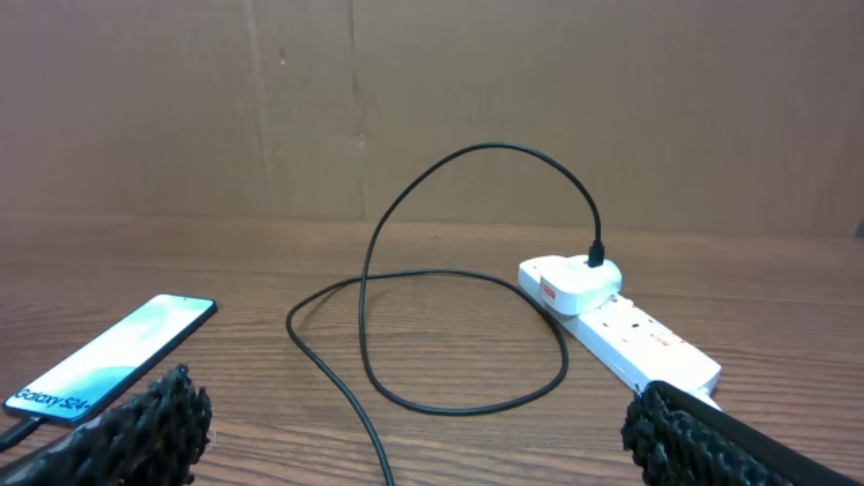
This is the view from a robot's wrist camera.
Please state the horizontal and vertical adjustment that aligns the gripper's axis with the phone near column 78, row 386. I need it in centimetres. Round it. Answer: 28 centimetres to the left, then 18 centimetres down
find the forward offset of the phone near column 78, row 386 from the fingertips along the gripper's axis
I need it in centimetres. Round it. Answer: 19 centimetres
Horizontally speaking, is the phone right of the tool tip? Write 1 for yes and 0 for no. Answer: 0
